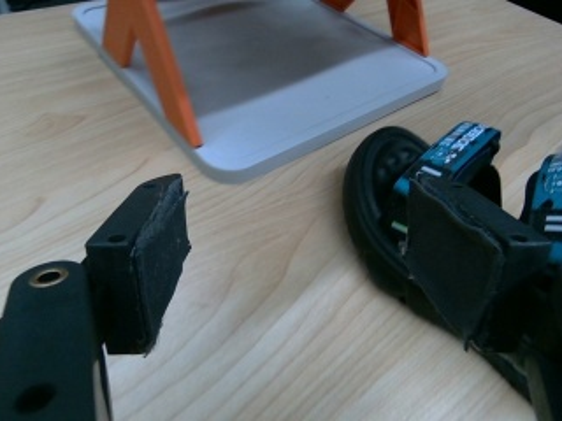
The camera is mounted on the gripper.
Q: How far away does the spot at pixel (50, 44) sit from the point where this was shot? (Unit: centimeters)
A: around 31.6 cm
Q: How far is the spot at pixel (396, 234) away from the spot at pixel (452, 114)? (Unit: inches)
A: around 7.0 in
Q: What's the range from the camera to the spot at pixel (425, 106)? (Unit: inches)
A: around 12.6 in
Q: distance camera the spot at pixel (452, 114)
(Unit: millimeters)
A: around 316 mm
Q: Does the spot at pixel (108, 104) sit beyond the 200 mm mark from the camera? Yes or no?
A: yes
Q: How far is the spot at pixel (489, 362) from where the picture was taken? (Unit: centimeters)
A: around 18.1 cm
